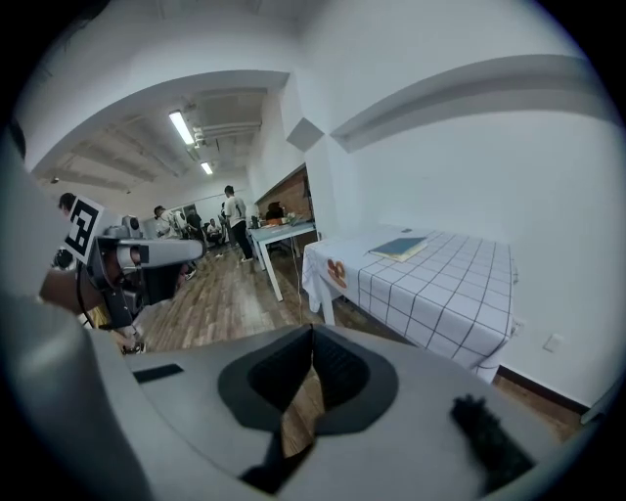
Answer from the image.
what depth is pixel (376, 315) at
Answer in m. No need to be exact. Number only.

0.4

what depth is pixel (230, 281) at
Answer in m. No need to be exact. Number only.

2.3

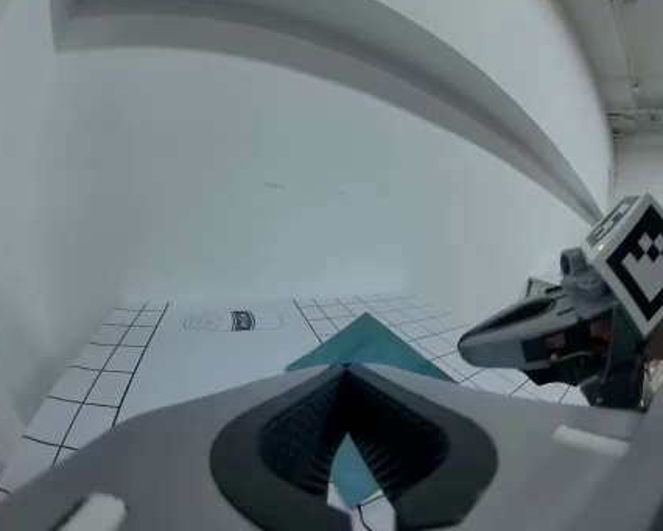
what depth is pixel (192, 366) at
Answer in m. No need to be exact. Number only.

0.3

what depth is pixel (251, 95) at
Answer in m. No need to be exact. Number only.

0.4

